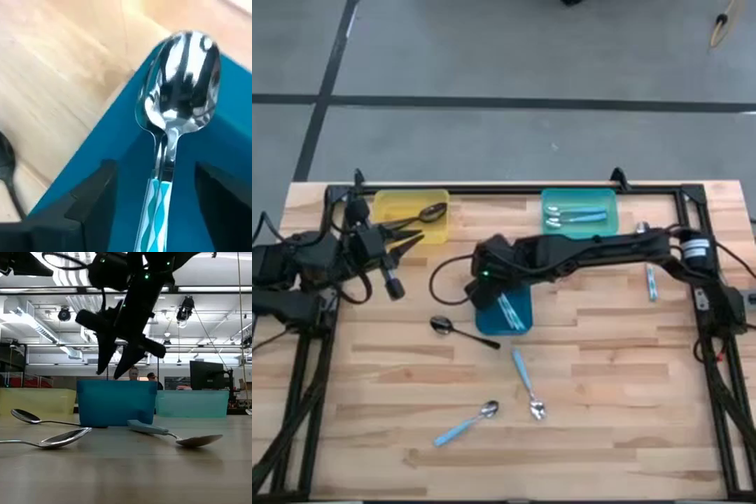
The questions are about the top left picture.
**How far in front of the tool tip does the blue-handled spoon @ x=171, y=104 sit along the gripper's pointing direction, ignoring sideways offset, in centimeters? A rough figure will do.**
3 centimeters

